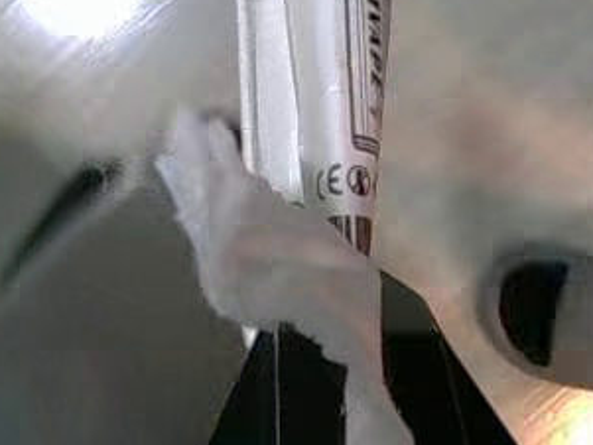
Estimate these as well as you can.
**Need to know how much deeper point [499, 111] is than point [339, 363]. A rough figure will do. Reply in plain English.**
Looks like 534 millimetres.

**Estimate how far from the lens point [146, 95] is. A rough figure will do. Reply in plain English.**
About 625 millimetres.

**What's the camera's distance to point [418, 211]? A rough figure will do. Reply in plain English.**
Its depth is about 615 millimetres.

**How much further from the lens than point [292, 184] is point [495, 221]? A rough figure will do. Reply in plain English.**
Point [495, 221] is farther by 512 millimetres.

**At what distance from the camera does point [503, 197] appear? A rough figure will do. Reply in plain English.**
About 619 millimetres from the camera.

